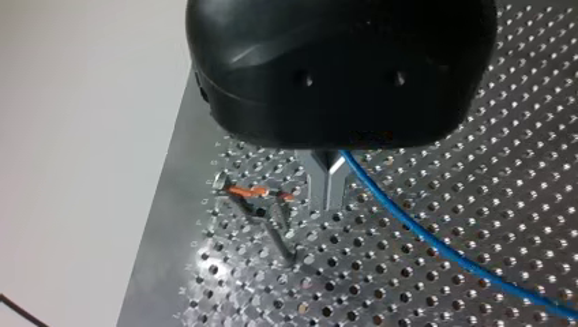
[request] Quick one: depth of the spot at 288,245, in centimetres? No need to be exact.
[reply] 36 cm.
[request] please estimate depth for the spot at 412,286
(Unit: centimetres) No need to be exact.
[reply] 33 cm.
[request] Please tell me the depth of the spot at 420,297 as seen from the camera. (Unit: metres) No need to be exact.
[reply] 0.33 m.
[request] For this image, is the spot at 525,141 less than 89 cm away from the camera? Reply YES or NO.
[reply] YES.
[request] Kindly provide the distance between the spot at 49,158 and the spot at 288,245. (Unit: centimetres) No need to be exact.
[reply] 26 cm.
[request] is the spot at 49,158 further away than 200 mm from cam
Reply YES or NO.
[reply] YES.
